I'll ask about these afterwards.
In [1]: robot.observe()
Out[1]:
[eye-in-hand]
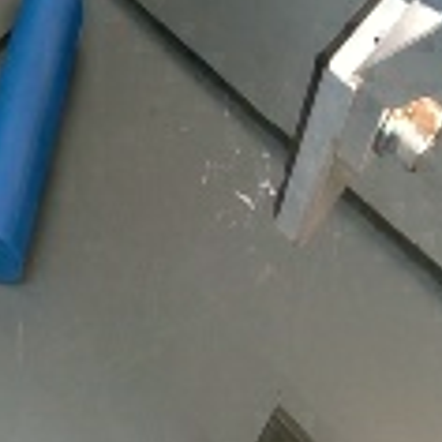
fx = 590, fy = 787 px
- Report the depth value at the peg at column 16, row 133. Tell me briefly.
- About 305 millimeters from the camera.
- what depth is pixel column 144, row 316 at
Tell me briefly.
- 311 millimeters.
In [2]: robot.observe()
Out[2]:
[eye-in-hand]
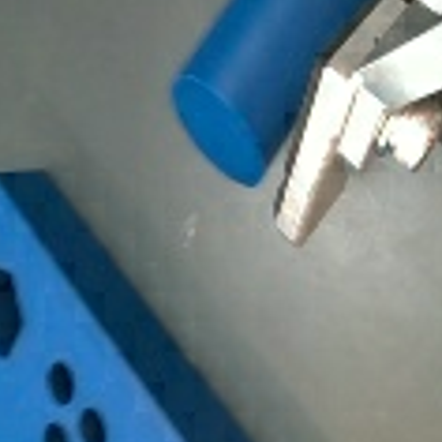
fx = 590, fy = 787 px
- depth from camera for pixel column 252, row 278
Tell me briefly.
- 324 millimeters from the camera.
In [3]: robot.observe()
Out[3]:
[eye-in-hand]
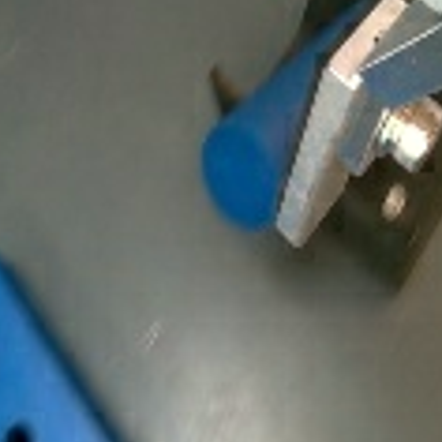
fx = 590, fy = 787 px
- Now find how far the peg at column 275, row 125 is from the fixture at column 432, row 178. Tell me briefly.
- Roughly 139 millimeters.
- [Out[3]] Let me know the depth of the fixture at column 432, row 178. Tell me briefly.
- About 359 millimeters from the camera.
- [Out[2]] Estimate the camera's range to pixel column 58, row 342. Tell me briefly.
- Its depth is about 317 millimeters.
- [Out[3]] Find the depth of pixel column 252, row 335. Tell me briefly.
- The depth is 359 millimeters.
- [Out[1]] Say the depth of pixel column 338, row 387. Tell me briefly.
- About 310 millimeters.
